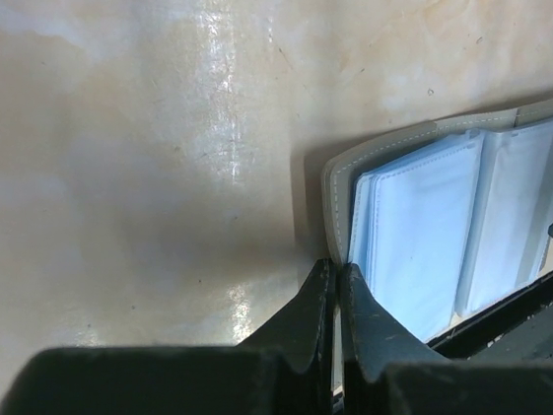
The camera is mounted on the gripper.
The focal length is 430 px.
[request] I want to know how far the point at (314, 248) is from the point at (66, 266). Answer in inches. Digits only.
[reply] 2.9
[request] What distance separates the point at (314, 248) from the camera? Answer in inches. Digits only.
[reply] 5.9
[request] Do you think the point at (497, 91) or the point at (66, 266) is closer to the camera?
[reply] point at (66, 266)
[request] How much further from the camera does the point at (171, 217) appear to be than the point at (19, 398)? Answer in inches. Digits only.
[reply] 3.3
[request] Answer this for the image: the point at (222, 41) closer to the camera than the point at (518, 272)?
[reply] yes
[request] How far is the point at (171, 217) away from the point at (497, 91)? Answer in inches. Digits only.
[reply] 5.4
